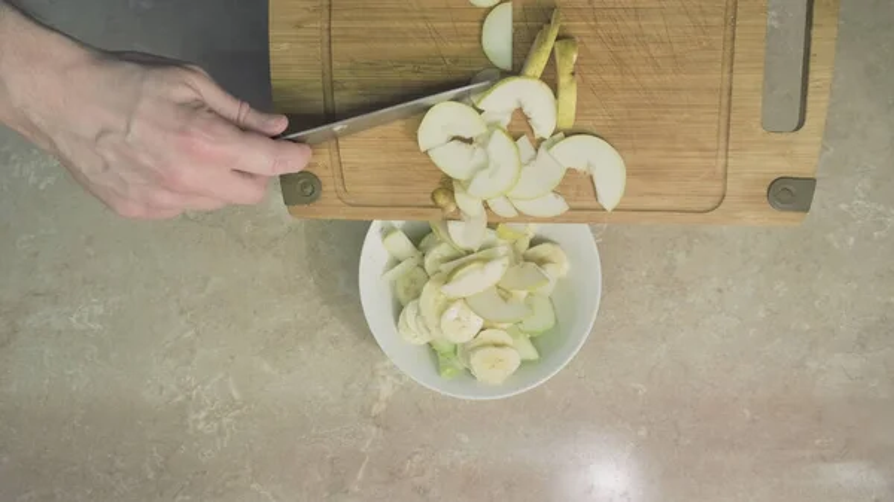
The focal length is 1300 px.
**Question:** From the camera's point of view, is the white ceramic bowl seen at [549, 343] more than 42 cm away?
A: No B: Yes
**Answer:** B

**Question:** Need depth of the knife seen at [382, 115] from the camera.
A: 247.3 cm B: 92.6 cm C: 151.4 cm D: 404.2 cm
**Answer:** B

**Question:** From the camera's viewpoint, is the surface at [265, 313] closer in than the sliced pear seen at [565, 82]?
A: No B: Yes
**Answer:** A

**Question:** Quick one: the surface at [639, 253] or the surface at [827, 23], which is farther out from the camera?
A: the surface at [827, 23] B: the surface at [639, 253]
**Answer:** B

